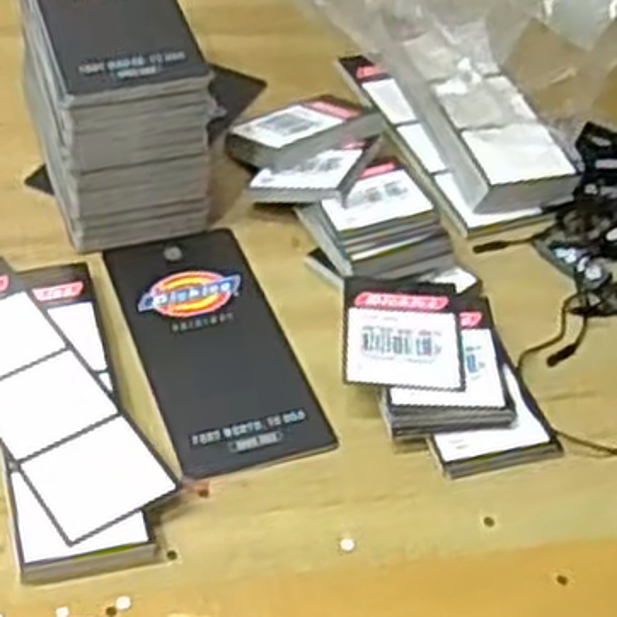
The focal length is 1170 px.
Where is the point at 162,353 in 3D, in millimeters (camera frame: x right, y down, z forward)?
(-48, 15, 382)

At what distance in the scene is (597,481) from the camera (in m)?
0.359

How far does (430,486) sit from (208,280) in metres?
0.111

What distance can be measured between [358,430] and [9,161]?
183 millimetres

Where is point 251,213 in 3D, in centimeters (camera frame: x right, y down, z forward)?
(-2.2, -3.5, 43.9)

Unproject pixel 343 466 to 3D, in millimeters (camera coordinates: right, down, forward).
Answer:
(11, 48, 356)

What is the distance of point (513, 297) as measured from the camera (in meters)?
0.415

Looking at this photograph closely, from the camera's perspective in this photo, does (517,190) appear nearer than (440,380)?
No

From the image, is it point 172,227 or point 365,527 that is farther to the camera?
point 172,227

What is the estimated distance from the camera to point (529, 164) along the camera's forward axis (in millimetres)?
447

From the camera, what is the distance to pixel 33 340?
0.370m

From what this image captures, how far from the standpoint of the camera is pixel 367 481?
35.2 centimetres

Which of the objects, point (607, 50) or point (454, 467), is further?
point (607, 50)

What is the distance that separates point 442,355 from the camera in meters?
0.372

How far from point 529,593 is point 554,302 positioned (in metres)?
0.119

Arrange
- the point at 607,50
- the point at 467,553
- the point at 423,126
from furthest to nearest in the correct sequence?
the point at 423,126 → the point at 607,50 → the point at 467,553

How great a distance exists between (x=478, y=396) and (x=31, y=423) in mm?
136

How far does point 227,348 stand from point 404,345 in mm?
59

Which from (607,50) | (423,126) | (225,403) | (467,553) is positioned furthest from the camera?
(423,126)

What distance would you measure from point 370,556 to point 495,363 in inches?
3.06

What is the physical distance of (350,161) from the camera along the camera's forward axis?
1.427ft

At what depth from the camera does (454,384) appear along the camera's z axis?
0.364 metres

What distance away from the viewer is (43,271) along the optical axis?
0.396m
